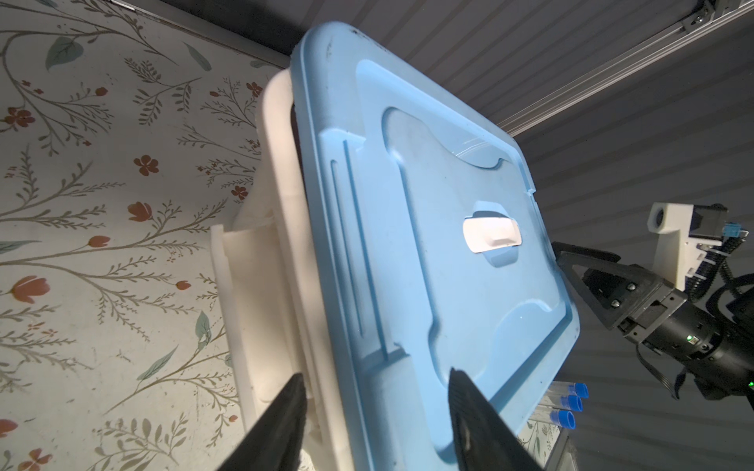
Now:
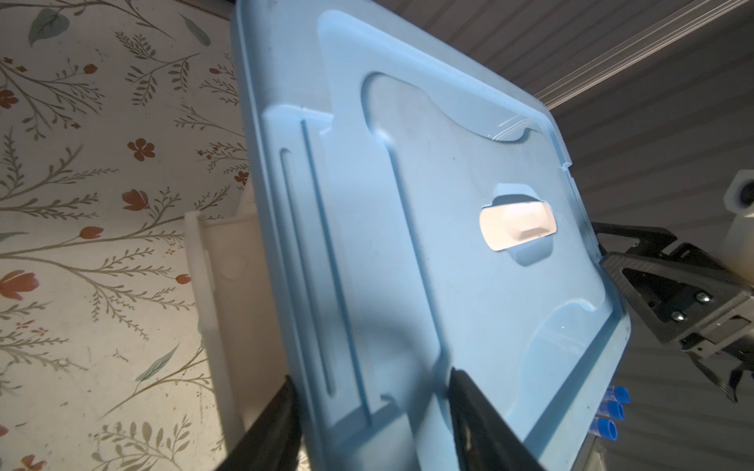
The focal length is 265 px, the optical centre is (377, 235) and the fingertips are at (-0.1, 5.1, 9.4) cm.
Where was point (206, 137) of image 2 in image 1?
[206, 155]
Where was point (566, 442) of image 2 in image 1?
[523, 404]
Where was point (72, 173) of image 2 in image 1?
[82, 186]
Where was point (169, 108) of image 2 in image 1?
[172, 127]
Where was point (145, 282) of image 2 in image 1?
[148, 288]
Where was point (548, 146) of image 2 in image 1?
[517, 174]
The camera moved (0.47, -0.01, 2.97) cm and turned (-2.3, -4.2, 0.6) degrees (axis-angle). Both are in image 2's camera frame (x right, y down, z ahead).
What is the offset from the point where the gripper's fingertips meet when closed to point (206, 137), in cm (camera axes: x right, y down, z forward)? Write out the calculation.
Same point in image 1: (206, 155)
Lens distortion: small
With the camera's turn undone = (206, 155) rotated by (2.3, 4.2, -0.6) degrees = (230, 149)
Parallax in x = 230 - 206 = 24 px
Pixels from centre = 230 - 377 = -147 px
Depth = (focal length × move right - pixels from centre × move ahead) / parallax = (265 × 0.47 - (-147) × 2.97) / 24 = (124.55 - (-436.59)) / 24 = 561.14 / 24 = 23.4 cm
Right of the camera ≈ -15.2 cm
Down from the camera ≈ -8.1 cm
Offset = (right, down, depth) - fingertips = (-15.2, -8.1, 23.4) - (-0.1, 5.1, 9.4) = (-15.1, -13.2, 14.0) cm
Between the fingers? no
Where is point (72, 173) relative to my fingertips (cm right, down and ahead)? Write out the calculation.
Same point in image 1: (82, 186)
Lens distortion: small
With the camera's turn undone = (82, 186) rotated by (2.3, 4.2, -0.6) degrees = (120, 182)
Parallax in x = 120 - 72 = 48 px
Pixels from centre = 120 - 377 = -257 px
Depth = (focal length × move right - pixels from centre × move ahead) / parallax = (265 × 0.47 - (-257) × 2.97) / 48 = (124.55 - (-763.29)) / 48 = 887.84 / 48 = 18.5 cm
Right of the camera ≈ -21.4 cm
Down from the camera ≈ -4.1 cm
Offset = (right, down, depth) - fingertips = (-21.4, -4.1, 18.5) - (-0.1, 5.1, 9.4) = (-21.3, -9.2, 9.1) cm
Between the fingers? no
